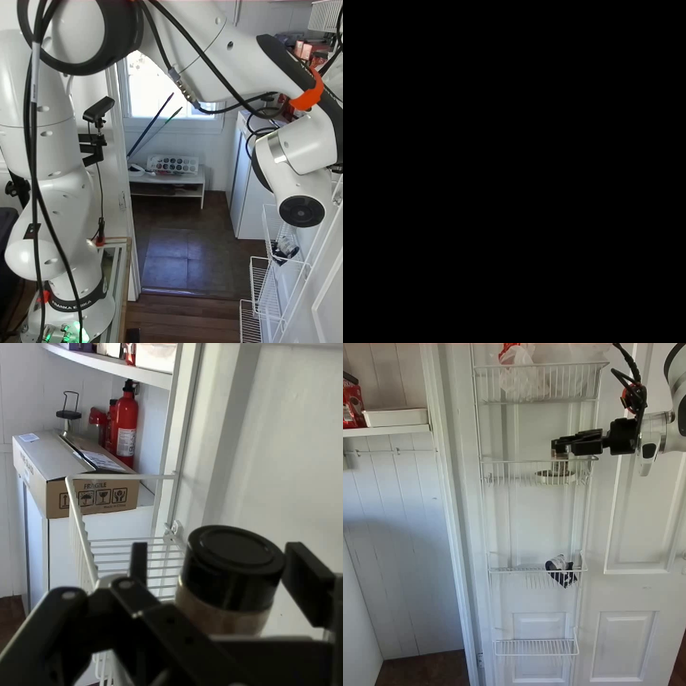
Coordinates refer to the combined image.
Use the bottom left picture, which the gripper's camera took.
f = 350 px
Input: I need to know which is nearer the camera, the spice bottle at column 229, row 581 or the brown box at column 61, row 464.
1) the brown box
2) the spice bottle
Output: 2
Input: what depth is the surface at column 256, row 433 at
1) 14.8 cm
2) 26.0 cm
Output: 2
Input: Pick the nearer of the surface at column 292, row 638 and the surface at column 251, row 372.
1) the surface at column 292, row 638
2) the surface at column 251, row 372
Output: 1
Input: What's the front-to-back distance from the surface at column 9, row 646 to the surface at column 163, row 459, relative to the camera?
1) 67.8 cm
2) 17.5 cm
3) 27.4 cm
4) 43.1 cm
Output: 3
Input: Camera-to-surface at column 225, row 406 range?
1) 27.8 cm
2) 43.5 cm
Output: 1
Input: distance from camera to the surface at column 284, row 486?
1) 36.8 cm
2) 57.3 cm
3) 15.2 cm
4) 23.6 cm
Output: 4
Input: Compute the norm of the vector from the brown box at column 61, row 464 to the surface at column 225, row 406.
1) 39.7 cm
2) 70.9 cm
Output: 2
Input: What is the true 3D distance from the surface at column 9, row 646 to the spice bottle at column 229, row 581?
1) 7.5 cm
2) 1.5 cm
3) 2.5 cm
4) 4.4 cm
Output: 1
